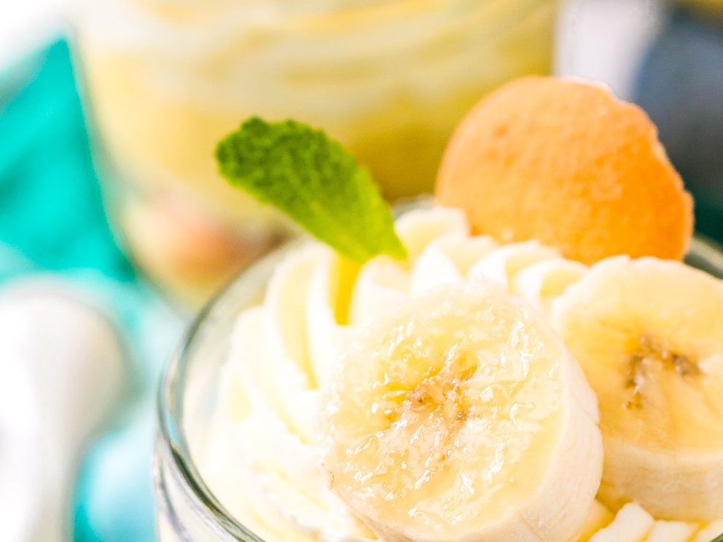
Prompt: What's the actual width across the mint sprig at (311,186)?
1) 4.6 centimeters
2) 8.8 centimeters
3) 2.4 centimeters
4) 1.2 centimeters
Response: 4

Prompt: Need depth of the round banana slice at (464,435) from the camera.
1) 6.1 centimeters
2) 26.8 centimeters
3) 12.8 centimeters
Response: 2

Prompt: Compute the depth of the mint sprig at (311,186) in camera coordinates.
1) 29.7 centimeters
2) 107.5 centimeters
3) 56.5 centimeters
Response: 1

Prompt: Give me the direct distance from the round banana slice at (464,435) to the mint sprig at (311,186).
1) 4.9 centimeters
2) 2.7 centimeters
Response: 1

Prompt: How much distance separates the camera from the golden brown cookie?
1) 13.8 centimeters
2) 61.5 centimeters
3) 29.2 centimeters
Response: 3

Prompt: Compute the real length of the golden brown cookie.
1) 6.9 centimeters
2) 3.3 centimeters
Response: 2

